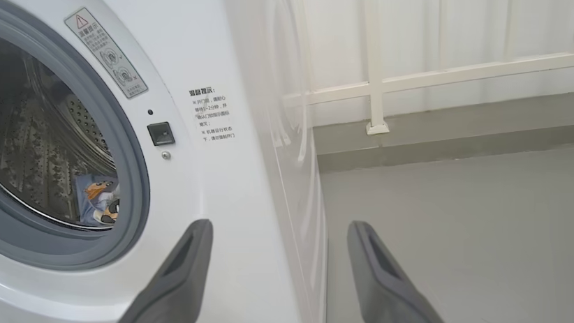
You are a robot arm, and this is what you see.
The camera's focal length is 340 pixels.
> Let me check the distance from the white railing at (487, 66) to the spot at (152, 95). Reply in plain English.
The real-world distance between the white railing at (487, 66) and the spot at (152, 95) is approximately 96.6 cm.
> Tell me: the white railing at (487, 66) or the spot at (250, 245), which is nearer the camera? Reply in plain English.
Looking at the white railing at (487, 66) and the spot at (250, 245), the camera sits closer to the spot at (250, 245).
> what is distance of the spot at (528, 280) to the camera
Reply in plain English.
The distance between the lens and the spot at (528, 280) is 60.5 cm.
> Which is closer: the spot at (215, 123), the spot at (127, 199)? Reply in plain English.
The spot at (215, 123) and the spot at (127, 199) differ in depth, and the closer of them is the spot at (215, 123).
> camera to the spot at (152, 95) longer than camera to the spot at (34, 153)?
nope
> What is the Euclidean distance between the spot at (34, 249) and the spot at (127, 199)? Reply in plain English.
Taking depth into account, the spot at (34, 249) and the spot at (127, 199) are 19.2 cm apart.
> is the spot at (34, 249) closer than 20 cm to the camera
nope
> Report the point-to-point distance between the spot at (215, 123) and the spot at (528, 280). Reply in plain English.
Between the spot at (215, 123) and the spot at (528, 280), the distance is 63.3 cm.
